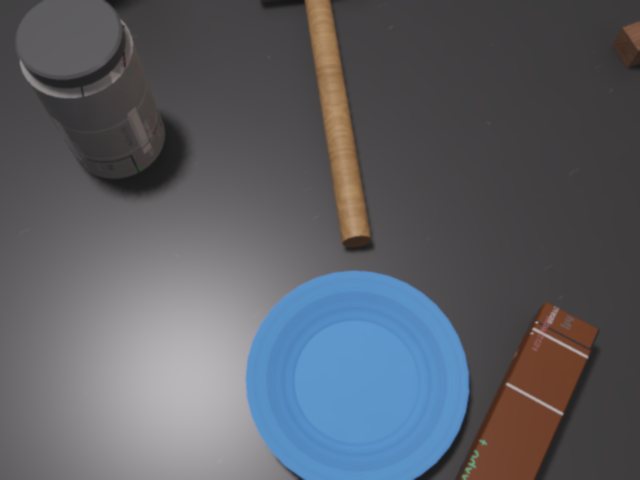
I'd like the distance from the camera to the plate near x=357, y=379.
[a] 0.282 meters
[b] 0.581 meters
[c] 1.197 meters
[b]
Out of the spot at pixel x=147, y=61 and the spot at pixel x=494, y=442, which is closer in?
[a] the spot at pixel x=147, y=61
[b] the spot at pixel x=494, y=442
[b]
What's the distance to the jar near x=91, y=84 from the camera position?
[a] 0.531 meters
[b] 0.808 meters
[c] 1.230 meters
[a]
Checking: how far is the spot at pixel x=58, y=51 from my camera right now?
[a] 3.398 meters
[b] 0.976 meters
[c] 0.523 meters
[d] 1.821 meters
[c]
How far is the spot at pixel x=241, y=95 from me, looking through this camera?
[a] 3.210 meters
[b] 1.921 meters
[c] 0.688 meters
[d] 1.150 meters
[c]
